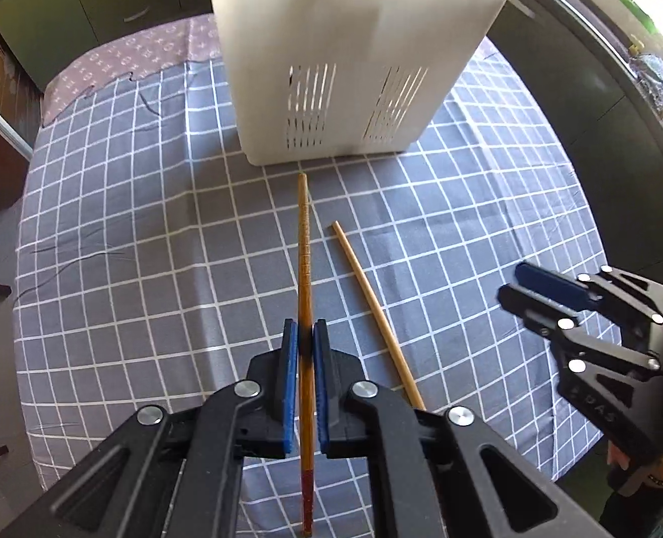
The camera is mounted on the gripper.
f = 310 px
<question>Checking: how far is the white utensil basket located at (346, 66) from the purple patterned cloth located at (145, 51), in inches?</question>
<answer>It comes to 10.7 inches.</answer>
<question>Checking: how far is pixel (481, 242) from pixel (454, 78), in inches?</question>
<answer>It comes to 5.1 inches.</answer>
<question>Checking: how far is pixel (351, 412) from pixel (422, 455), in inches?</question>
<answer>It comes to 1.0 inches.</answer>
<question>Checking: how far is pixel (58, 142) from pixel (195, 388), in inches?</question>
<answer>It comes to 10.7 inches.</answer>
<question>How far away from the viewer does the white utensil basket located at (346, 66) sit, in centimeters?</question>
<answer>13.1 centimeters from the camera.</answer>
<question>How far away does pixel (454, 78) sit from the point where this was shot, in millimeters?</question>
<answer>Pixel (454, 78) sits about 150 millimeters away.</answer>
